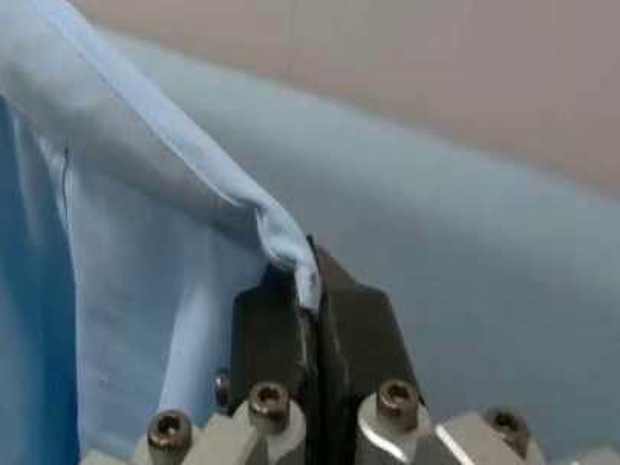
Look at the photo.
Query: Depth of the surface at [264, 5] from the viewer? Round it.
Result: ~0.69 m
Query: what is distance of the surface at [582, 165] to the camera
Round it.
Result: ~0.58 m
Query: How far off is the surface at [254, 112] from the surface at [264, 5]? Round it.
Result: ~0.12 m
